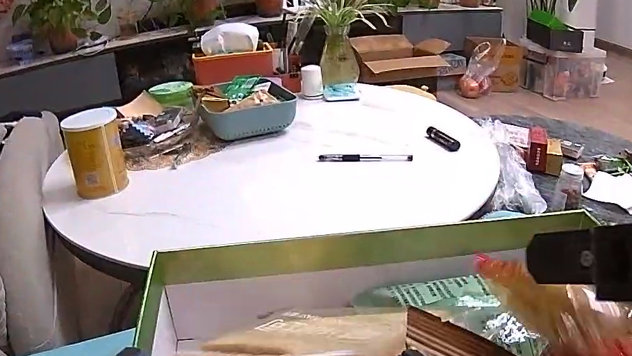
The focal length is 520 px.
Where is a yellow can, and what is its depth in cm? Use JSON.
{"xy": [93, 152], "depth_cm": 71.3}
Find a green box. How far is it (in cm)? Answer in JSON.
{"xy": [337, 250], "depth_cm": 29.6}
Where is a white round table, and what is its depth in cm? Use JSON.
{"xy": [268, 182], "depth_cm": 74.1}
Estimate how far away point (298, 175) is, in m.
0.751
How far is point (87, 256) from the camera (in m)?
0.634
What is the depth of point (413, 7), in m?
2.316
